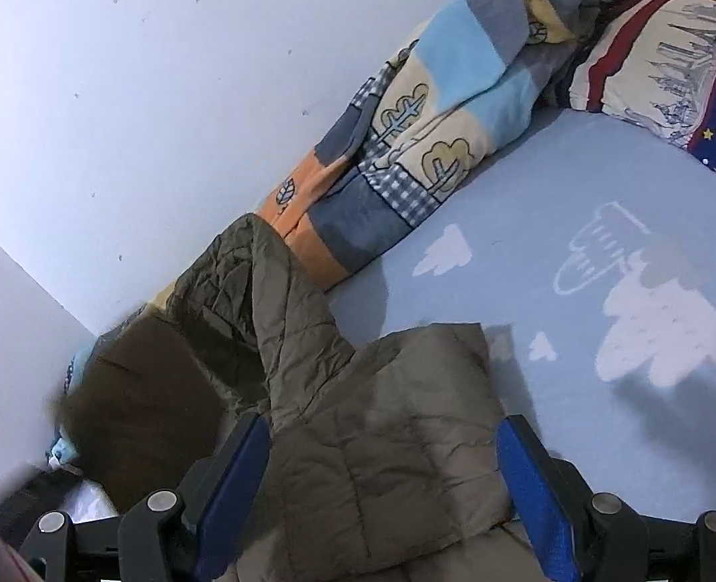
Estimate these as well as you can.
Could you tell me how far apart the spot at x=62, y=90 and the spot at x=59, y=380 really are? -> It's about 90.0 centimeters.
What's the distance to the spot at x=558, y=532 from the camera position? -> I'd say 6.5 centimeters.
Could you work out the distance between the spot at x=558, y=532 and the spot at x=676, y=472? -> Estimated: 21.6 centimeters.
As seen in the photo, which lies farther from the camera: the spot at x=507, y=51 or the spot at x=416, y=365? -> the spot at x=507, y=51
Could you estimate how far the spot at x=59, y=380 is from the camera? -> Looks like 107.0 centimeters.
